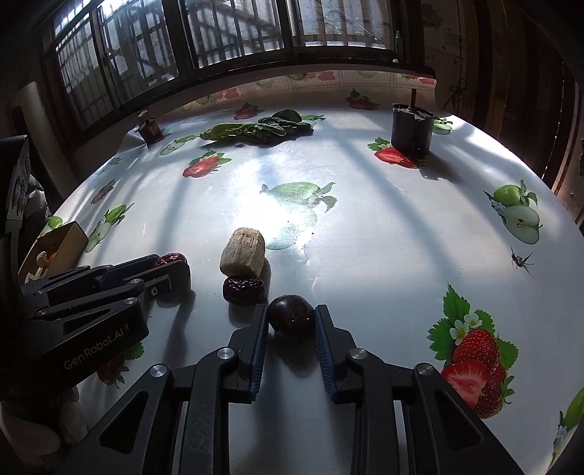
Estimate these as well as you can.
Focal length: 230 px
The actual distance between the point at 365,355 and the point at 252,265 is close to 3.4 inches.
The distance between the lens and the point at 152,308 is 5.7 inches.
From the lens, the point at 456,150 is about 9.7 inches away.
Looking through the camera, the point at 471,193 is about 7.2 inches away.
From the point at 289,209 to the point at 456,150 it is 11.3 inches.
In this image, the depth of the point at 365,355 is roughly 3.0 inches.
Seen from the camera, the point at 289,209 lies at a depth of 7.7 inches.
